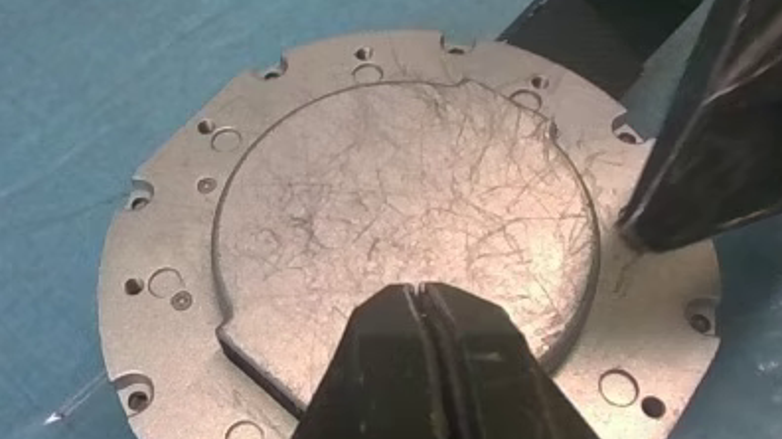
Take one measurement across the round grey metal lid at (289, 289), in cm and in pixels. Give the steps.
Physical span ≈ 8.0 cm
Edges: (100, 320), (619, 237)
Apparent span = √((619 − 100)² + (320 − 237)²) = 526 px
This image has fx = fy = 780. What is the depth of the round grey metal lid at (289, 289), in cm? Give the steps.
Depth = focal length × physical span ÷ apparent span = 780 × 8.0 ÷ 526 = 11.9 cm
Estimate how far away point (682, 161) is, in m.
0.09
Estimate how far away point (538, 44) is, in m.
0.16
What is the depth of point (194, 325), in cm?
11.9
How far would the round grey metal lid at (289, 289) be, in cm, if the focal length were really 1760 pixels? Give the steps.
Depth = focal length × physical span ÷ apparent span = 1760 × 8.0 ÷ 526 = 26.8 cm
